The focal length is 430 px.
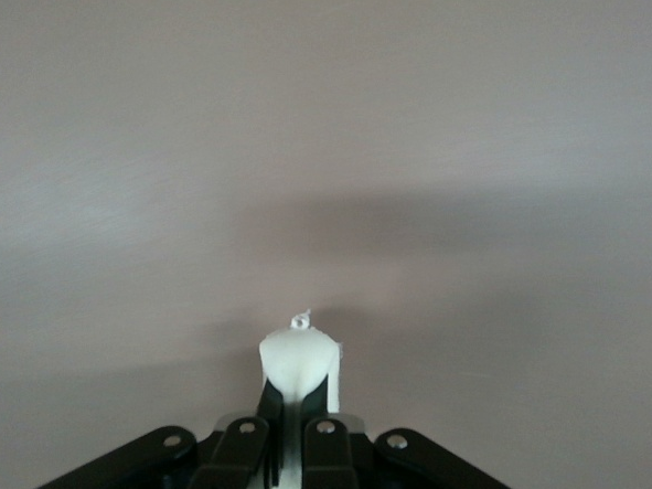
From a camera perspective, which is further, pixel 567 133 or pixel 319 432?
pixel 567 133

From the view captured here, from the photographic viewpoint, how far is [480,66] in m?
0.196

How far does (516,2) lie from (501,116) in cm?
5.1

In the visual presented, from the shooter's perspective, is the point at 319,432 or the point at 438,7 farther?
the point at 438,7

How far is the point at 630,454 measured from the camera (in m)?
0.220

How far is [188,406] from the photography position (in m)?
0.194

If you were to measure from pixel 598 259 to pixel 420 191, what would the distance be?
97mm

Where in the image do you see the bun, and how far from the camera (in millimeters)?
[298,368], 143 millimeters

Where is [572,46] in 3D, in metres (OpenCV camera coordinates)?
(0.115, -0.092, 0.200)

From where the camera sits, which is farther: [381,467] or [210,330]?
[210,330]

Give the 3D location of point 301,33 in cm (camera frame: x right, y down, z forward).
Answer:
(-1.1, -9.2, 18.7)

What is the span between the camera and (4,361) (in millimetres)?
184

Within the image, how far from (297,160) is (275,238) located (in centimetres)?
3.6

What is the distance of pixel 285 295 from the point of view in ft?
0.640

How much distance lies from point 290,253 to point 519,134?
120 millimetres

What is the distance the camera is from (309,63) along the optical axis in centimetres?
18.8

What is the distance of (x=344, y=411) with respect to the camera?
202 mm

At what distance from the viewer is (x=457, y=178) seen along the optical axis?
0.199 metres
